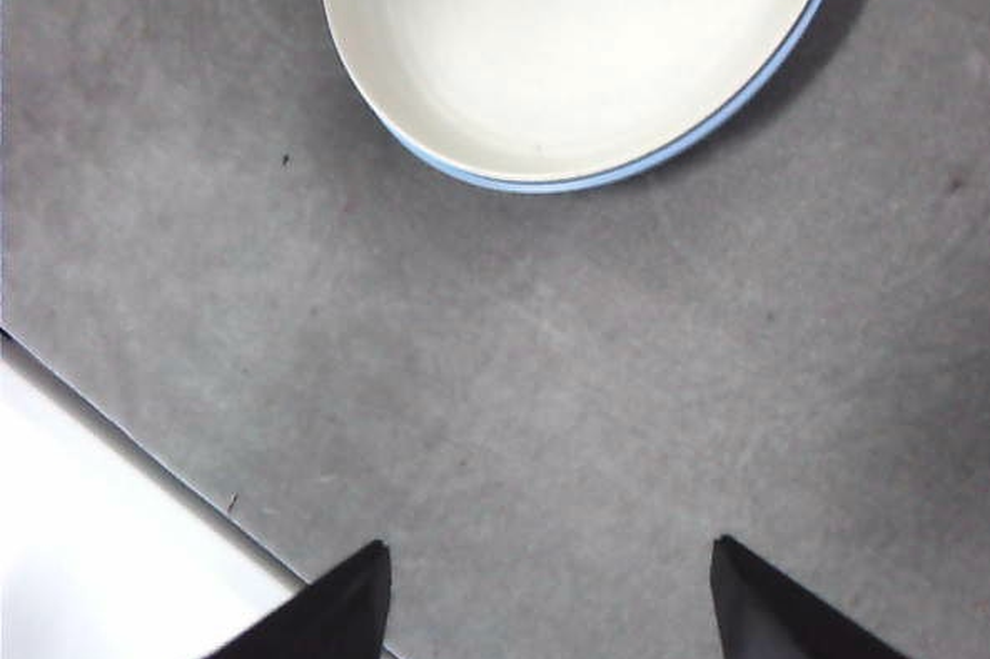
The end effector points straight at the white plate near (536,85) after shifting 0 centimetres to the left and 7 centimetres up.
Depth-wise, along the approach, the white plate near (536,85) lies in front of the fingers by 23 centimetres.
